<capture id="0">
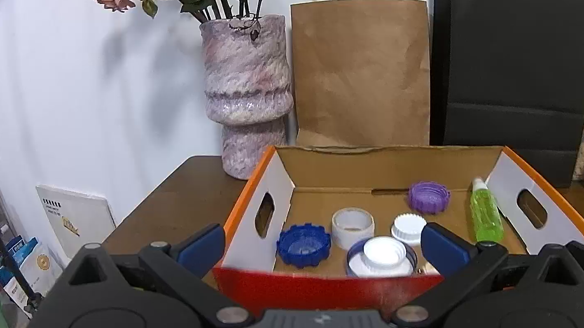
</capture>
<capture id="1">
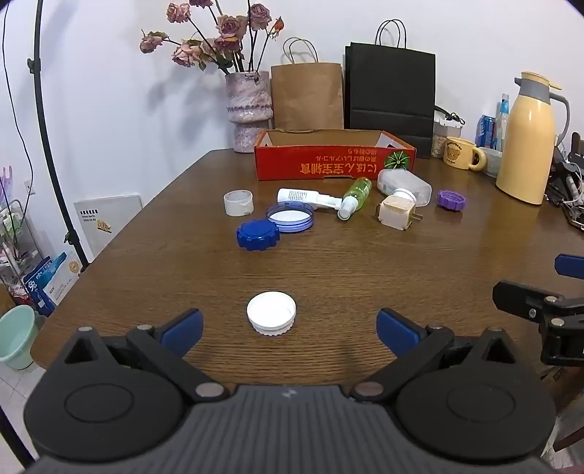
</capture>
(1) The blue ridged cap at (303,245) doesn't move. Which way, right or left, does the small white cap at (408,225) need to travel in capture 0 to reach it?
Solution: left
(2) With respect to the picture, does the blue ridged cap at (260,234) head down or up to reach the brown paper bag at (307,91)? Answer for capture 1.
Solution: up
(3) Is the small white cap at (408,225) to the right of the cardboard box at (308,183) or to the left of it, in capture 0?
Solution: right
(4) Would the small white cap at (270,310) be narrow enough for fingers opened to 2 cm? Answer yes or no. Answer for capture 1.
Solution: no
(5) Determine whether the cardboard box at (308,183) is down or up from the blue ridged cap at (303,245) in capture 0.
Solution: up
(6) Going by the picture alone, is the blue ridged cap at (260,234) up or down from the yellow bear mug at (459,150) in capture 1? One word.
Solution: down
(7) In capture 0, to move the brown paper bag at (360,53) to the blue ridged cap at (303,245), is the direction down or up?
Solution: down
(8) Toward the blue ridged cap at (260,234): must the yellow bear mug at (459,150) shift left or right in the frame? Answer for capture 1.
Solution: left
